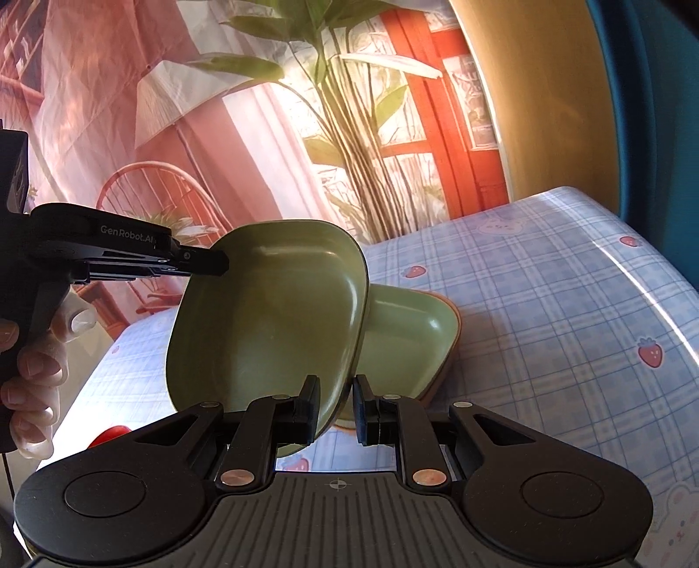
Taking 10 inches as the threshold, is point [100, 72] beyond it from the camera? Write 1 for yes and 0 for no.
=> 1
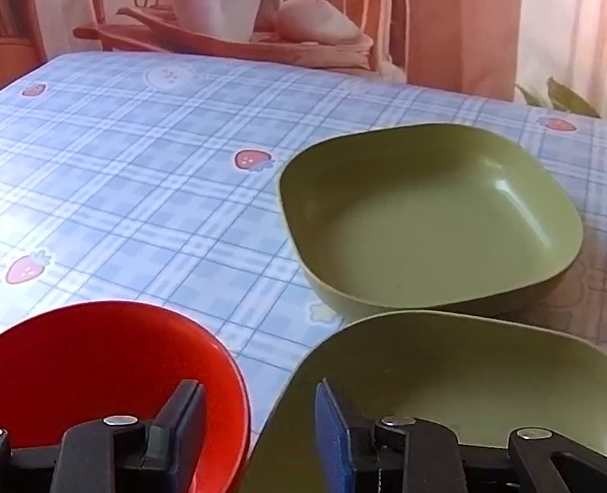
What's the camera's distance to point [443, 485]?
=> approx. 3.0 inches
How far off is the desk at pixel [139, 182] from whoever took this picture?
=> approx. 15.7 inches
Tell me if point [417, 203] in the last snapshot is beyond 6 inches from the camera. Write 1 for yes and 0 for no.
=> 1
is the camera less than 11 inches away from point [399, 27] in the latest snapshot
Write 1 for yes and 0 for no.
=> 0
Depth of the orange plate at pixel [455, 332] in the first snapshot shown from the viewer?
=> approx. 9.3 inches
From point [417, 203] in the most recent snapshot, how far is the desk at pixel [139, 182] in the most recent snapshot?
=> approx. 7.0 inches
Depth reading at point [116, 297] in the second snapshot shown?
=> approx. 12.4 inches
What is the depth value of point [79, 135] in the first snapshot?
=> approx. 19.8 inches
